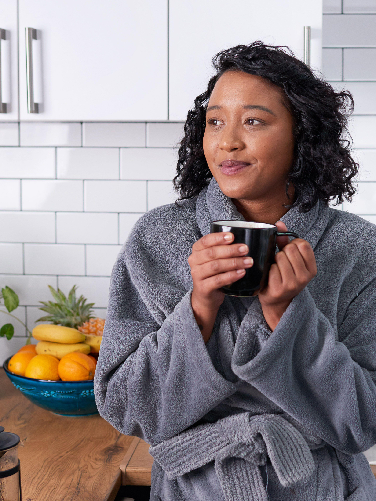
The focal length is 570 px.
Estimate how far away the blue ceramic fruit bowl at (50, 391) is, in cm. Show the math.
Edge pixels: (6, 374), (95, 399)
Actual size ≈ 24.1 cm
Size in pixels = √((95 - 6)² + (399 - 374)²) = 92 px
Distance = focal length · actual size / size in pixels = 570 · 24.1 / 92 = 149.3 cm
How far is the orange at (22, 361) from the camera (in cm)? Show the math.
Edge pixels: (27, 350), (13, 373)
Actual size ≈ 7.2 cm
Size in pixels = √((27 - 13)² + (373 - 350)²) = 27 px
Distance = focal length · actual size / size in pixels = 570 · 7.2 / 27 = 152.0 cm
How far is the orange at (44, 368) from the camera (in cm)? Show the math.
Edge pixels: (24, 374), (58, 374)
Actual size ≈ 9.1 cm
Size in pixels = 58 - 24 = 34 px
Distance = focal length · actual size / size in pixels = 570 · 9.1 / 34 = 152.6 cm
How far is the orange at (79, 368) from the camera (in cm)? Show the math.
Edge pixels: (58, 366), (95, 366)
Actual size ≈ 9.9 cm
Size in pixels = 95 - 58 = 37 px
Distance = focal length · actual size / size in pixels = 570 · 9.9 / 37 = 152.5 cm
